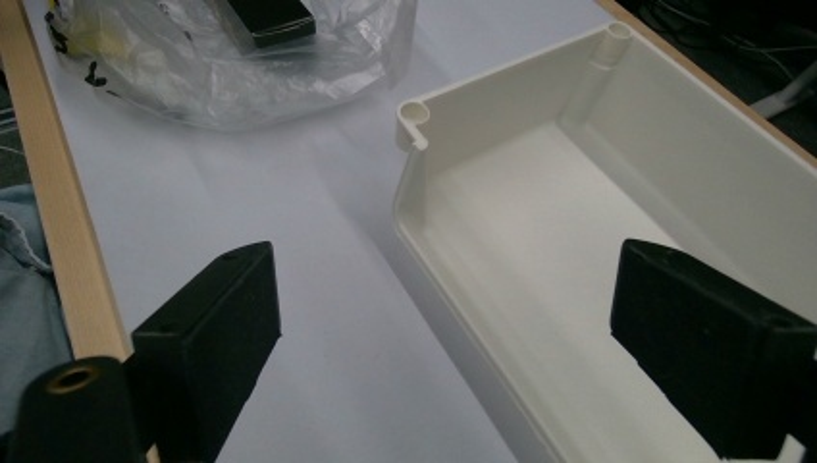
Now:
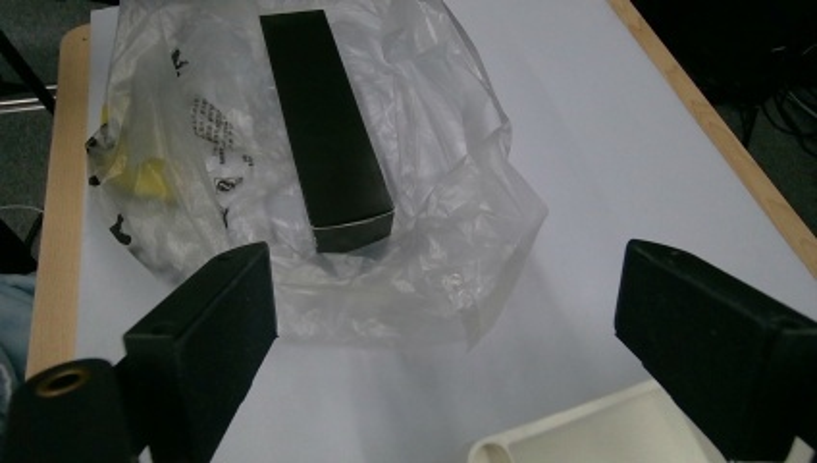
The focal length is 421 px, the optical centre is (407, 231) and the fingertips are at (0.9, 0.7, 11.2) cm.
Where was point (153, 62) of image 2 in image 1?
out of view
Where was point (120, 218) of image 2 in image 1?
[93, 66]
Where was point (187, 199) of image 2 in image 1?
[147, 25]
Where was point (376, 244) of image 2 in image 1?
[305, 38]
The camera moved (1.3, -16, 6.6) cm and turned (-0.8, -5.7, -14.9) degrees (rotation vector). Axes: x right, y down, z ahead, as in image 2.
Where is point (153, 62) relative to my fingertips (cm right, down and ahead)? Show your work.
In image 1: out of view, so can't triangulate
Depth by eye ≈ 25.6 cm
Right of the camera ≈ -15.7 cm
Down from the camera ≈ -10.4 cm
From the fingertips = (right, down, depth) − fingertips = (-15.7, -10.4, 25.6) − (0.9, 0.7, 11.2) = (-16.6, -11.1, 14.4) cm
If I closed now, would that point be between the fingertips? no
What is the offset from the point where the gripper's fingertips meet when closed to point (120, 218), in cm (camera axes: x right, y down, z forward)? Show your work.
In image 1: (93, 66)
Lens distortion: small
With the camera's turn undone = (93, 66) rotated by (0.8, 5.7, 14.9) degrees = (201, 3)
Disparity in y = 3 − 218 = -215 px
Pixels from centre = 3 − 231 = -228 px
Depth = (focal length × move down − pixels from centre × move ahead) ÷ disparity = (421 × (-16) − (-228) × 6.6) ÷ (-215) = (-6736 − (-1504.8)) ÷ (-215) = -5231.2 ÷ (-215) = 24.3 cm
Right of the camera ≈ -16.8 cm
Down from the camera ≈ -0.7 cm
From the fingertips = (right, down, depth) − fingertips = (-16.8, -0.7, 24.3) − (0.9, 0.7, 11.2) = (-17.7, -1.4, 13.1) cm
If I closed now, would that point be between the fingertips? no
